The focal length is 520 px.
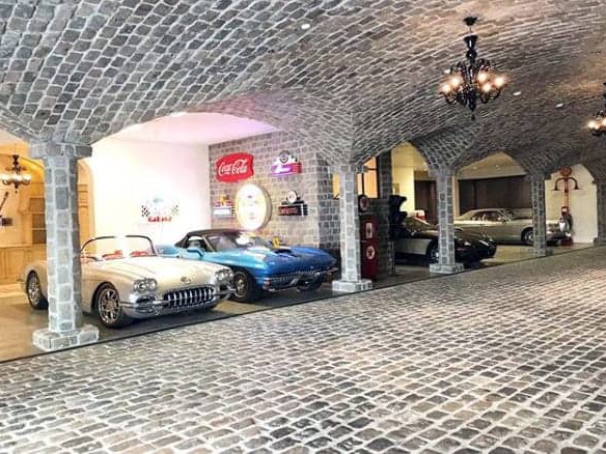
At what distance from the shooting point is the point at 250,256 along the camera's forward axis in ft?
25.8

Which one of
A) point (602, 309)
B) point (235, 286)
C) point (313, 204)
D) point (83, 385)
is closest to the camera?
point (83, 385)

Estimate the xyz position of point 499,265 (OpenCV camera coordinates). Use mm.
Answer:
(4424, 876, 11807)

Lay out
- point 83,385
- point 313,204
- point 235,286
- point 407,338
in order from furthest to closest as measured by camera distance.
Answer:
point 313,204 > point 235,286 > point 407,338 > point 83,385

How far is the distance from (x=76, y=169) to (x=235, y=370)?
2945 millimetres

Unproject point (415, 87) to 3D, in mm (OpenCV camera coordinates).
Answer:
(1595, -1978, 7432)

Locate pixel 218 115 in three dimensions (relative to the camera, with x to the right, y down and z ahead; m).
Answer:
(-1.42, -1.87, 8.80)

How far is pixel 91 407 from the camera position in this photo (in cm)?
370

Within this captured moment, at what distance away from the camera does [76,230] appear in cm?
565

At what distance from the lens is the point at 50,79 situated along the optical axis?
4803mm

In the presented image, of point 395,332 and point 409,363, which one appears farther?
point 395,332

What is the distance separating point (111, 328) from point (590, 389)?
515cm

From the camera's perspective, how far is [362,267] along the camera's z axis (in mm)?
9856

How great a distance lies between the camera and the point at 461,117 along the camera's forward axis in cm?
946

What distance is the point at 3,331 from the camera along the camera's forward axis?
21.1ft

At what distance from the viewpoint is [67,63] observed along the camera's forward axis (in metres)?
4.67

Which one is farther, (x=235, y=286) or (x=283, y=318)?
(x=235, y=286)

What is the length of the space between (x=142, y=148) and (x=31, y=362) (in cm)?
660

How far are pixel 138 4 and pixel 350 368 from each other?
3.41 m

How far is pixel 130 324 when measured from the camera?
655cm

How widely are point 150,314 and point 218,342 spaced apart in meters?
1.12

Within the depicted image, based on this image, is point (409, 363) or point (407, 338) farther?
point (407, 338)

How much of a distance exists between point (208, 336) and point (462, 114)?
240 inches
